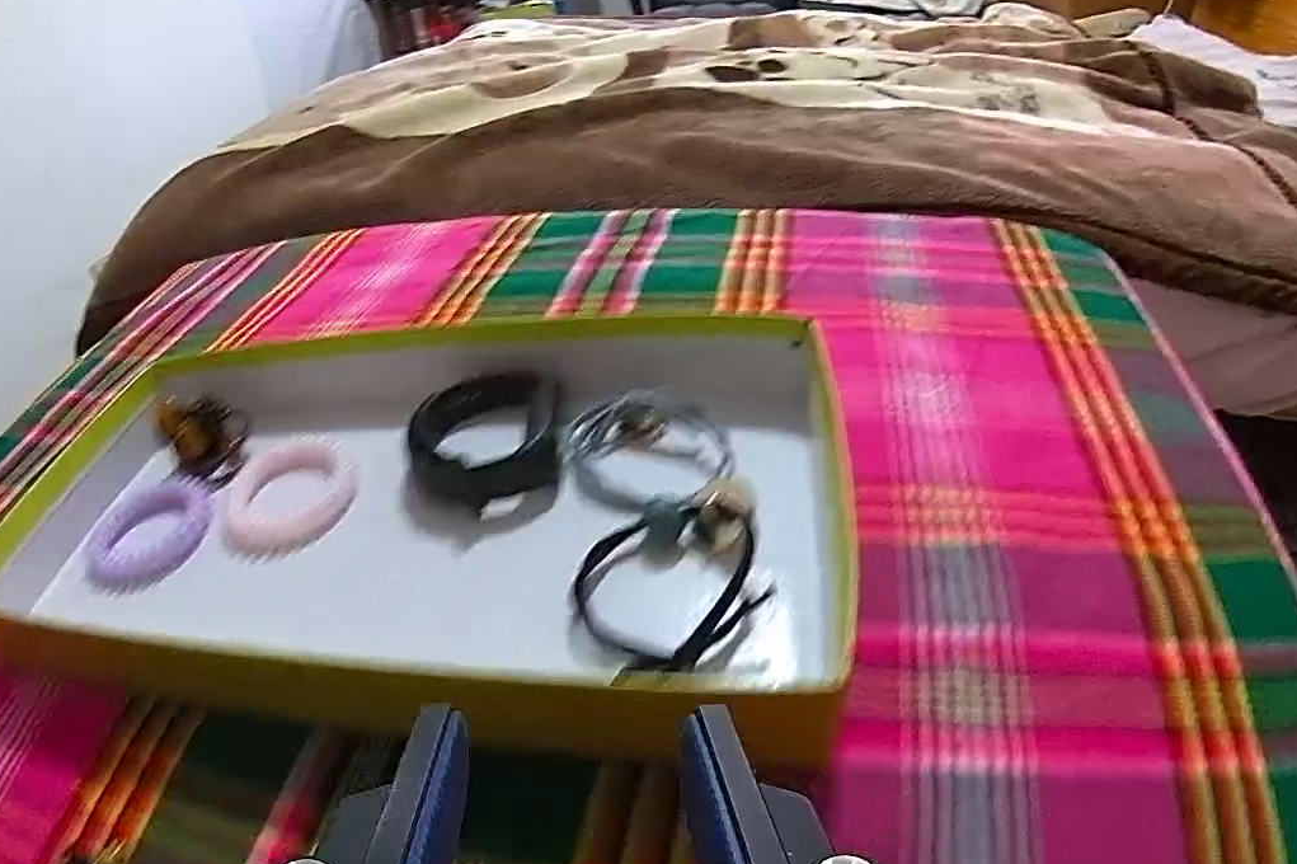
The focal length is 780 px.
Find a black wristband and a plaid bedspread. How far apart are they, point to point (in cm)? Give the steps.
Black wristband: at (526, 468), depth ≈ 23.8 cm
Plaid bedspread: at (1091, 703), depth ≈ 16.0 cm
Offset across the image ≈ 15.6 cm
Depth offset = 23.8 - 16.0 = 7.8 cm
Straight-line distance = √(offset across the image² + depth offset²) = √(15.6² + 7.8²) = 17.4 cm
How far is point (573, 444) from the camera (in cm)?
25.4
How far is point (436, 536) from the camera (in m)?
0.240
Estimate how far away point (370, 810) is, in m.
0.091
